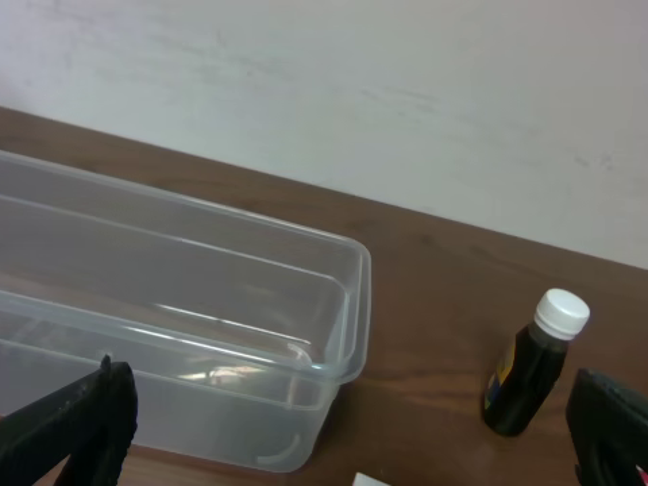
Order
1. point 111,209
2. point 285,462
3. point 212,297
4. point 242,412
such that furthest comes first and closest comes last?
1. point 212,297
2. point 111,209
3. point 285,462
4. point 242,412

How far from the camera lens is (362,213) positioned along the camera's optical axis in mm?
576

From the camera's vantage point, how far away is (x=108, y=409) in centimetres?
9.1

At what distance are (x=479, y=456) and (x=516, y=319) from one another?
18.9 centimetres

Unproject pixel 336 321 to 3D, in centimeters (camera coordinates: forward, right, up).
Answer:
(31.0, 1.0, -5.6)

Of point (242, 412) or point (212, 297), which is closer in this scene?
point (242, 412)

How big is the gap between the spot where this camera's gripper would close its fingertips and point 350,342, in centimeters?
12.3

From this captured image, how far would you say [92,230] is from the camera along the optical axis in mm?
321

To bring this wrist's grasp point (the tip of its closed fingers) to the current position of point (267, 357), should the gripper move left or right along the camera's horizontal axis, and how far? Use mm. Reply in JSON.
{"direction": "left", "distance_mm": 30}

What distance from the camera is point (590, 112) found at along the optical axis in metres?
0.527

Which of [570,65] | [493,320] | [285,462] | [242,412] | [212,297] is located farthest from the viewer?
[570,65]

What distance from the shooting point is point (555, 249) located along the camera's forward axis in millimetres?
617

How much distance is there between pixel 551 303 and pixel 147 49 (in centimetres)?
53.2

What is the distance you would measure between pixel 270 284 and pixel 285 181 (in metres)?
0.304

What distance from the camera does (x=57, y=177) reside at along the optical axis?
0.999 ft

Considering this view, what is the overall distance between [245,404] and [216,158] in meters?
0.451

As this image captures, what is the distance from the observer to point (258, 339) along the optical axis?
347 millimetres

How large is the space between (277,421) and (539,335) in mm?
177

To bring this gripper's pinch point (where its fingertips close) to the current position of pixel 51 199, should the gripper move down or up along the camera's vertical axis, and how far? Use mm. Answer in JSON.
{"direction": "up", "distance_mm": 65}

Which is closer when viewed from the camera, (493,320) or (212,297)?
(212,297)

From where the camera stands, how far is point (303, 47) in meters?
0.528

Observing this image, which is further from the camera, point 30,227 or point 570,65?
point 570,65

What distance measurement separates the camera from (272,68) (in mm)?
543

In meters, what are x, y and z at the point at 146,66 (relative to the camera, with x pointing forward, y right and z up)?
(0.559, -0.221, 0.221)

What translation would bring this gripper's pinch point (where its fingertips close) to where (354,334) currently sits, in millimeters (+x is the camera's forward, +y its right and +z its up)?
(118, 9, -10)

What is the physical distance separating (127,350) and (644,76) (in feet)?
2.018

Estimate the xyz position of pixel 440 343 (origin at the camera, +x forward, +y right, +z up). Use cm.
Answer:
(38.9, 10.6, -9.1)
